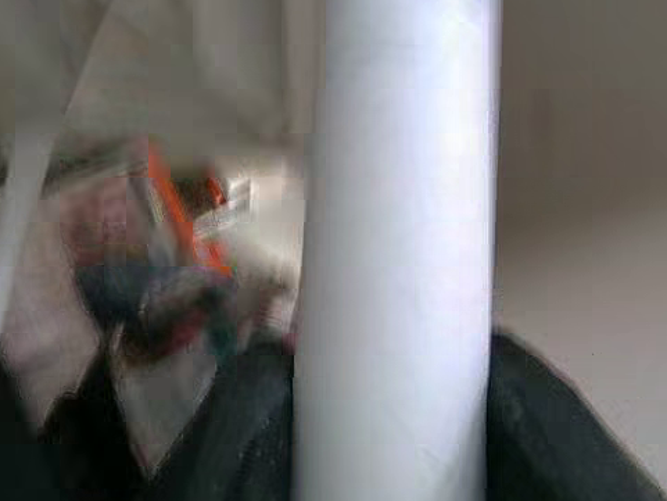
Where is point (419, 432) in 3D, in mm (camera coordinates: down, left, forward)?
(23, -11, 71)

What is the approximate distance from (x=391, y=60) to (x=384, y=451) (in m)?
0.051

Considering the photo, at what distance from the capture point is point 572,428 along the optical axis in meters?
0.068

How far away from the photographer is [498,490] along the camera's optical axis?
74 millimetres

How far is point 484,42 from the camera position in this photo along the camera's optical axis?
0.260ft

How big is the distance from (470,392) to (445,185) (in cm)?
2.7

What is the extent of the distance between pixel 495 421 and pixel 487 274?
20 millimetres

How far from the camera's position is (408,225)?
7.4cm

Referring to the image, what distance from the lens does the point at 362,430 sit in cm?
7.2

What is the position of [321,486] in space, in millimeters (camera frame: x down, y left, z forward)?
(31, 2, 74)

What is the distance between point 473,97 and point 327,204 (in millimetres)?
25

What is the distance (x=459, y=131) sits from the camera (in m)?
0.076

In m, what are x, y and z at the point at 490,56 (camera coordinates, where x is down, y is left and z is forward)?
(-0.028, -0.023, 0.081)

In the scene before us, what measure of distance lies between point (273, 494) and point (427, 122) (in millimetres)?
52

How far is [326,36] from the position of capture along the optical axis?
81mm

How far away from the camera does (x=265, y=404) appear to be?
7.3cm

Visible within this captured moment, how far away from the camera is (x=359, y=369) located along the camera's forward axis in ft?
0.240
